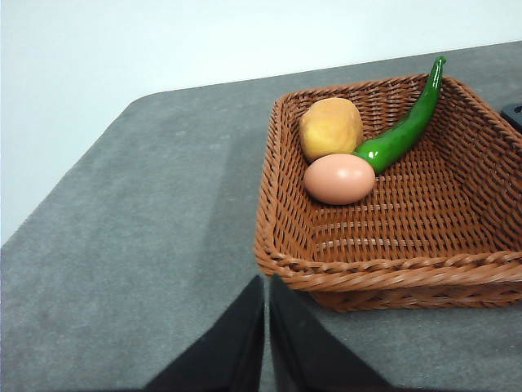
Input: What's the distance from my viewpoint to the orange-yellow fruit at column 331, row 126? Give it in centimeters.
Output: about 34.2 cm
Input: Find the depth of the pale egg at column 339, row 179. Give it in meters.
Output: about 0.302 m
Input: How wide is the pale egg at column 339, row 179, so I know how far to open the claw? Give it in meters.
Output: about 0.059 m
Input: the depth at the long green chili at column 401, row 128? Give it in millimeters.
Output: about 361 mm
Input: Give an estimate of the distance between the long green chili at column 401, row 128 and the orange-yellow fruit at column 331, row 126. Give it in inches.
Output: about 2.9 in
